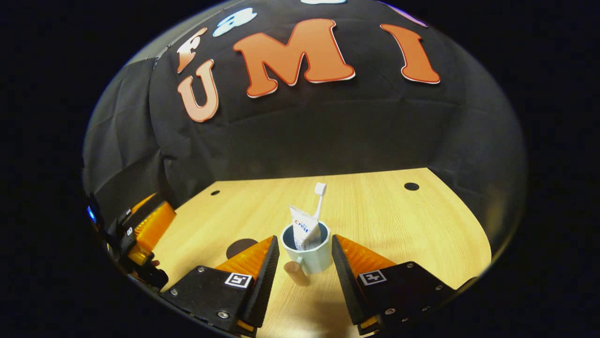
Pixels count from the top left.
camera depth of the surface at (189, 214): 45.8 cm.
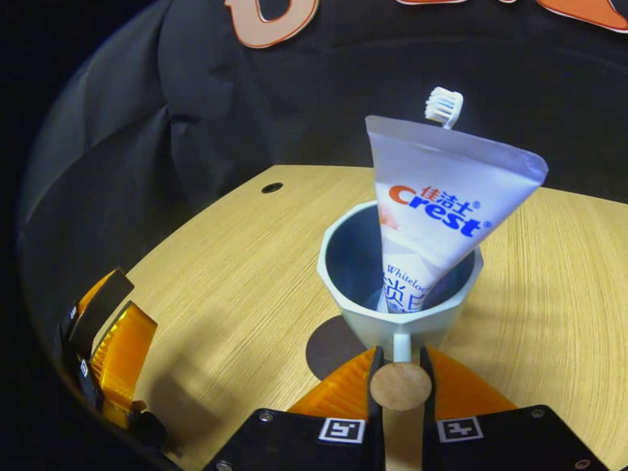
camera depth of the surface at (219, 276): 36.4 cm.
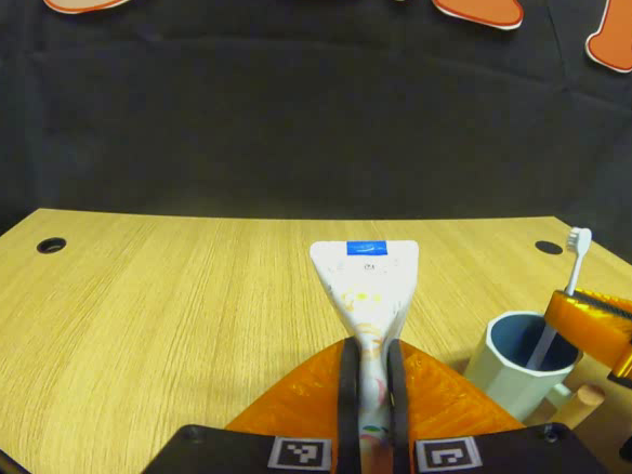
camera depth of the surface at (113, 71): 38.9 cm.
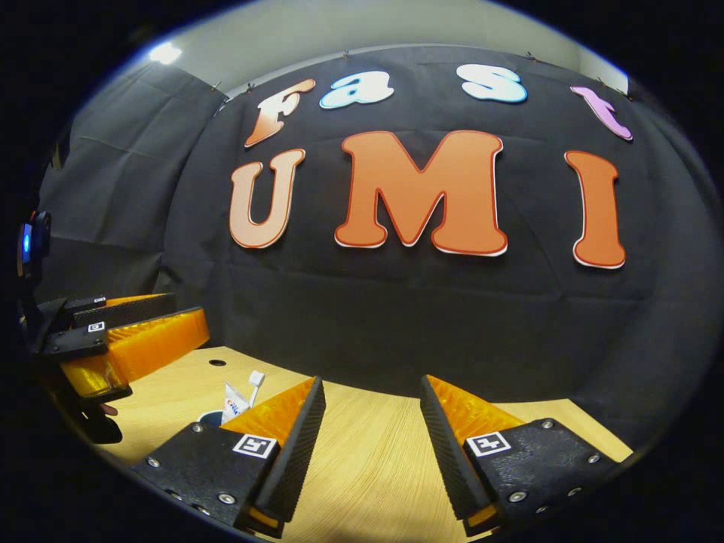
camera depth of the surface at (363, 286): 51.4 cm.
